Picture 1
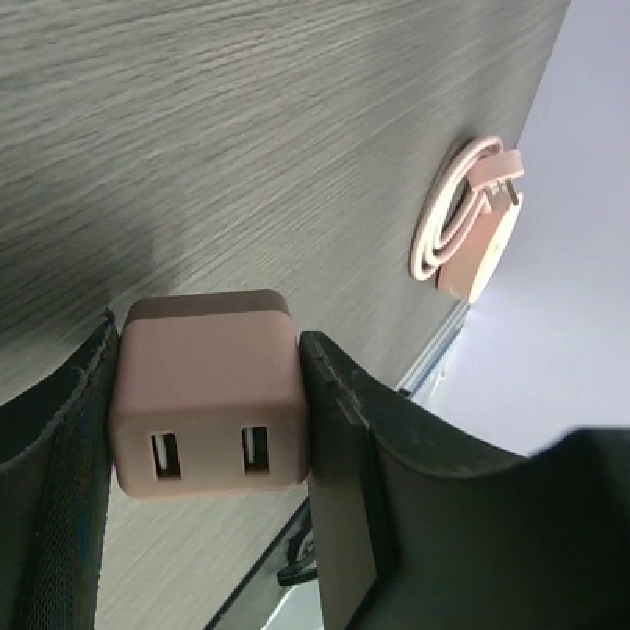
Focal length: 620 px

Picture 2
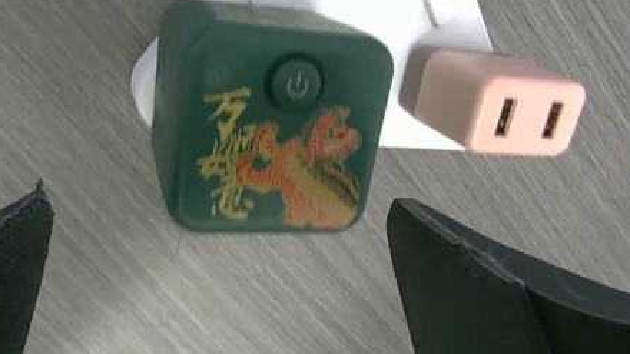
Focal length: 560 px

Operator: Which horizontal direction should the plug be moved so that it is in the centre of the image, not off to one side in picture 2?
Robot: Left.
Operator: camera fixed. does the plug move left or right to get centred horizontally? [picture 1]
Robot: Right.
